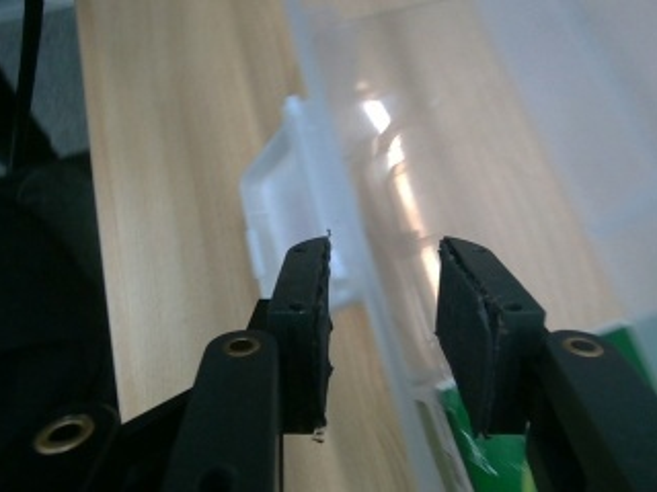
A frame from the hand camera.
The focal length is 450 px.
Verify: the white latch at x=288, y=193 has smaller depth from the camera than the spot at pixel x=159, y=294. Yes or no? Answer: Yes.
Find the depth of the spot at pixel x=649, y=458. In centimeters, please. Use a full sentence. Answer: Relative to the camera, the spot at pixel x=649, y=458 sits at a depth of 4.7 centimeters.
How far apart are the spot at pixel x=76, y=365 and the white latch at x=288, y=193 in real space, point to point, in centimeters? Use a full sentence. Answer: The real-world distance between the spot at pixel x=76, y=365 and the white latch at x=288, y=193 is approximately 18.8 centimeters.
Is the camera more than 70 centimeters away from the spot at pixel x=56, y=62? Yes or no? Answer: Yes.
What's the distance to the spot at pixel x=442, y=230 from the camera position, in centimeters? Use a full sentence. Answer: The distance from the camera to the spot at pixel x=442, y=230 is 22.5 centimeters.
